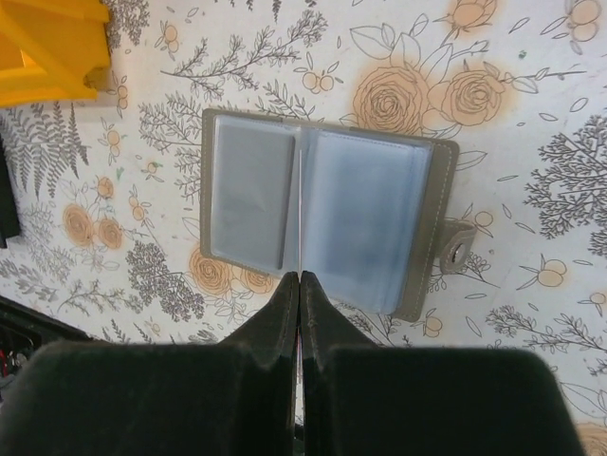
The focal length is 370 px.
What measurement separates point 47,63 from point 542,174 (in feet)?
0.95

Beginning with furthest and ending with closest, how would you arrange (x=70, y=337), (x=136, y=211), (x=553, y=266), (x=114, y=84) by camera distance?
(x=70, y=337) → (x=136, y=211) → (x=114, y=84) → (x=553, y=266)

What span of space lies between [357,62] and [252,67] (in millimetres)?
66

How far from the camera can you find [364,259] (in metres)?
0.21

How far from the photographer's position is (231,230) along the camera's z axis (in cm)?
25.0

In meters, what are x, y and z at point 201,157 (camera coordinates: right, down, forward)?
(-0.070, -0.051, 0.255)

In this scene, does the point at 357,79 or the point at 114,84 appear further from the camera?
the point at 114,84

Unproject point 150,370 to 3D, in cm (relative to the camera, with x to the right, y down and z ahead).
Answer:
(-1.3, 1.2, 3.2)

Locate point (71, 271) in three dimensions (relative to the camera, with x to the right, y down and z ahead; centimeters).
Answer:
(-22.5, 3.8, 35.6)

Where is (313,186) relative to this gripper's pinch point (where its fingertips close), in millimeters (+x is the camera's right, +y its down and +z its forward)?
(7, -46, 66)

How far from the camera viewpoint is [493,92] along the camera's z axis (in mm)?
178

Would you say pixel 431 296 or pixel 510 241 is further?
pixel 431 296

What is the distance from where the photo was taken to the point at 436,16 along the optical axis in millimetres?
179

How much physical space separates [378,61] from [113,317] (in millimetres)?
317

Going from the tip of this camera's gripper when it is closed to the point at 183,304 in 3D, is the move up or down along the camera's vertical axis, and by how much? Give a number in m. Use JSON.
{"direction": "down", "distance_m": 0.040}

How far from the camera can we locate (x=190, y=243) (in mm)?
283

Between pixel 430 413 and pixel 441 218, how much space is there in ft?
0.60

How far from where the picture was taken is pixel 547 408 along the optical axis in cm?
3.0

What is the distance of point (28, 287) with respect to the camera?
39.6 centimetres

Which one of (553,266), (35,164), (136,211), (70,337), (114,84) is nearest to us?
(553,266)

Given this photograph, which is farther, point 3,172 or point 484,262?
point 3,172

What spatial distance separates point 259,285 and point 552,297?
178 mm

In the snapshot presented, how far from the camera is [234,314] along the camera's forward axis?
0.28 metres

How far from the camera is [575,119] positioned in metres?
0.17

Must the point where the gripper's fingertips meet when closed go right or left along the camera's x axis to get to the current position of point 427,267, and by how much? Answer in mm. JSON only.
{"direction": "right", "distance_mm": 71}

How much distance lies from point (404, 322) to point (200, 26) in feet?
0.74

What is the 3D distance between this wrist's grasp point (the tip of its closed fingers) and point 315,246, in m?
0.08
